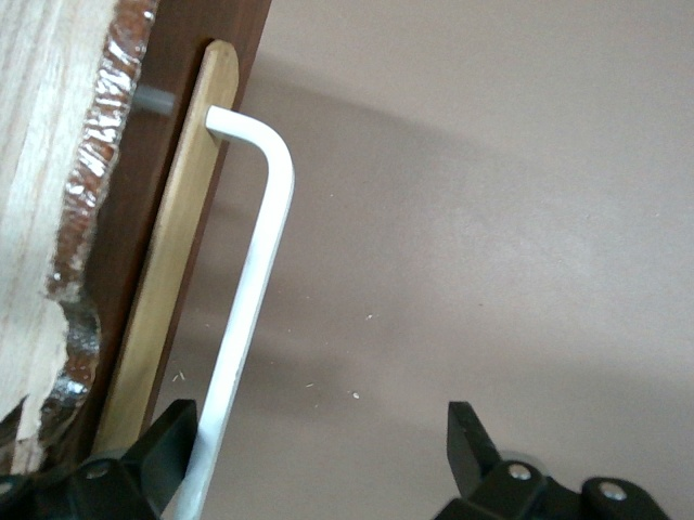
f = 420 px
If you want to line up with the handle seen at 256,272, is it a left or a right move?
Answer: Left
